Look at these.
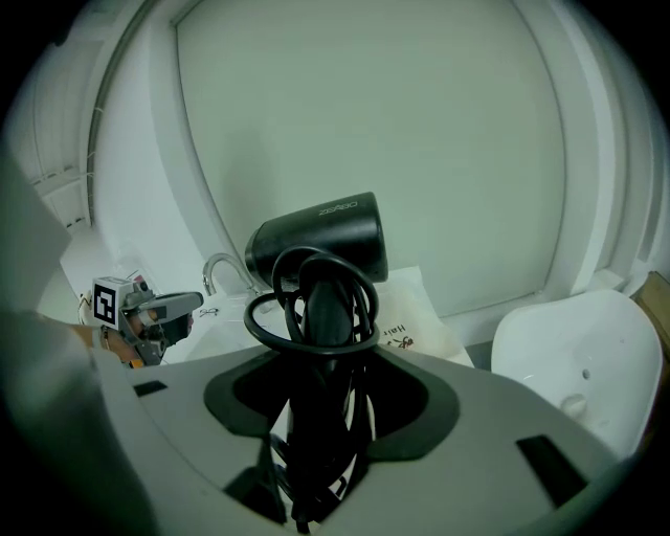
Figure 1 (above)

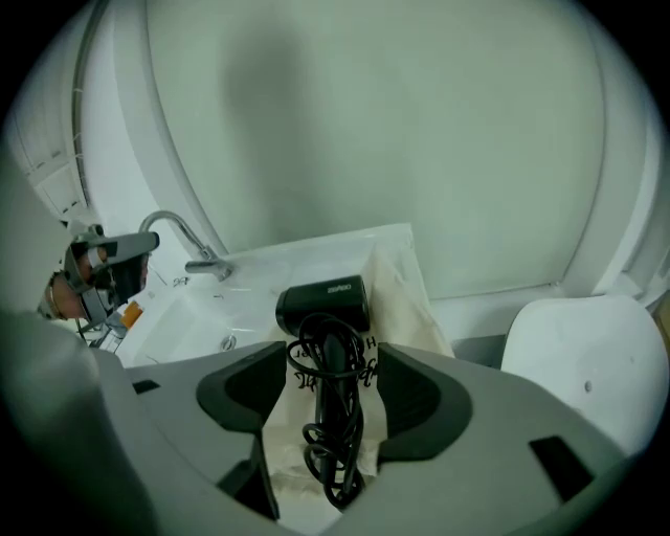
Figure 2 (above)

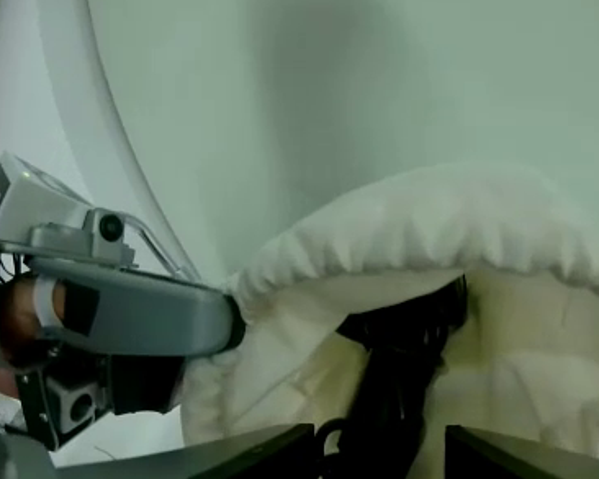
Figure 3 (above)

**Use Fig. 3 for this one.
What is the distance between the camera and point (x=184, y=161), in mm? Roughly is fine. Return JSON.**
{"answer_mm": 654}

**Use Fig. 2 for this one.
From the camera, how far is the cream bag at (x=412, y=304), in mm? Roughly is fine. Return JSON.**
{"answer_mm": 171}

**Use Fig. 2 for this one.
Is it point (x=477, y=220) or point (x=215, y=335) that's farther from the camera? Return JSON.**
{"answer": "point (x=215, y=335)"}

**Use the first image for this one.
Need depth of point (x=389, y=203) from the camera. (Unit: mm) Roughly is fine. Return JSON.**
{"answer_mm": 471}

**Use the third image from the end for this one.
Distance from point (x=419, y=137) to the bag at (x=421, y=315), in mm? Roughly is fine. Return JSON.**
{"answer_mm": 487}

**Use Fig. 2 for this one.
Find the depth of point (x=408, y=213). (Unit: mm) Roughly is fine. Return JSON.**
{"answer_mm": 387}

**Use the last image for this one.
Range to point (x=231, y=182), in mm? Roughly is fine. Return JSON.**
{"answer_mm": 619}

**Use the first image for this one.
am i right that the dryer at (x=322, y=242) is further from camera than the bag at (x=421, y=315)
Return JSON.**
{"answer": false}

